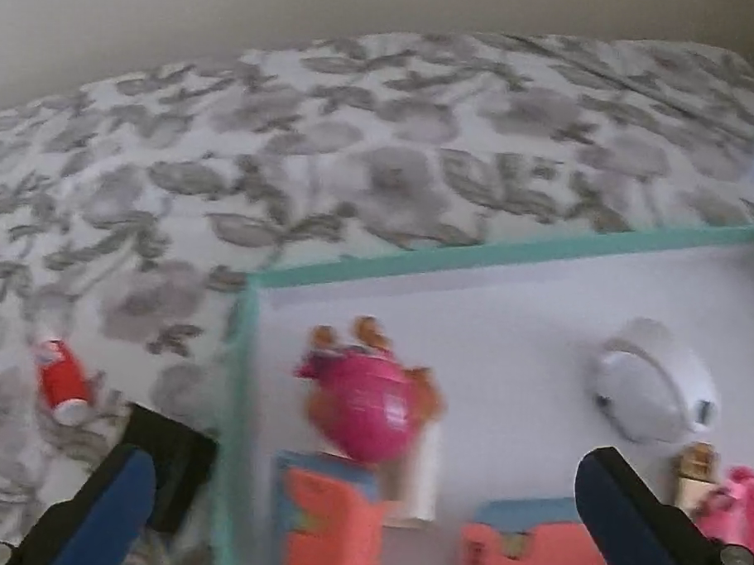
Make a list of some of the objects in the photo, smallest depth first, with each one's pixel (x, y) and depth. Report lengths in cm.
- pink round toy: [372, 409]; 16.8 cm
- black plastic object: [183, 457]; 20.9 cm
- red and white bottle: [64, 385]; 24.9 cm

